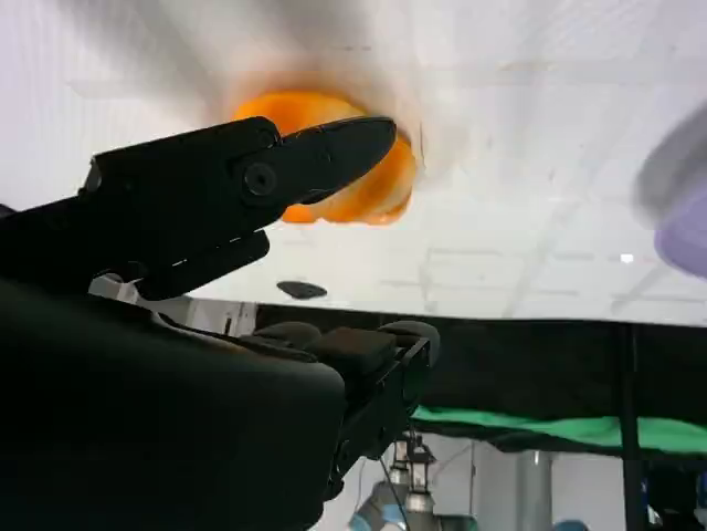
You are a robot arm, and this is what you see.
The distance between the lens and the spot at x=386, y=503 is 1320mm.
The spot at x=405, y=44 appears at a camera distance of 159mm.
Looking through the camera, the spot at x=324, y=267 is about 413mm away.
